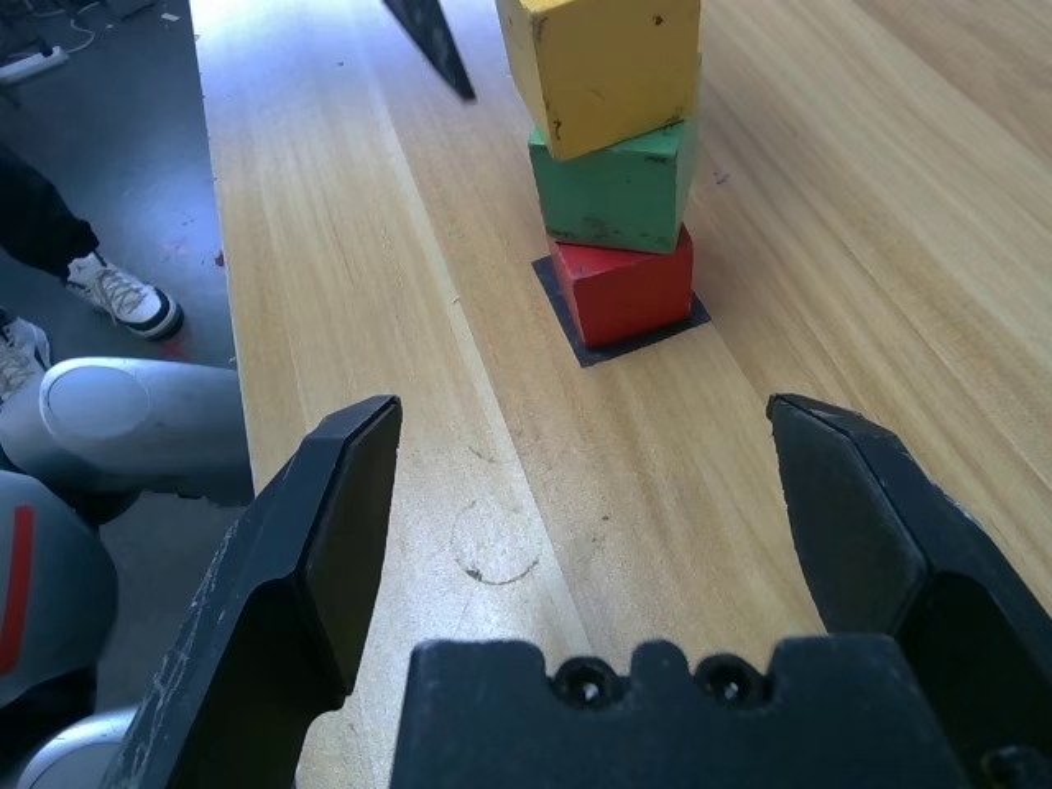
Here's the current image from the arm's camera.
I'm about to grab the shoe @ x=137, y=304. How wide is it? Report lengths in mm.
It's about 97 mm across.
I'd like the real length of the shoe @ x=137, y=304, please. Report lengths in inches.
Somewhere around 10.2 in.
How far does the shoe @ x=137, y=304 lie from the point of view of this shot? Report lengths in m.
Depth: 1.354 m.
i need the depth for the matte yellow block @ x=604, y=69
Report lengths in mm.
About 153 mm.
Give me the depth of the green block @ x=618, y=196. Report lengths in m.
0.185 m.
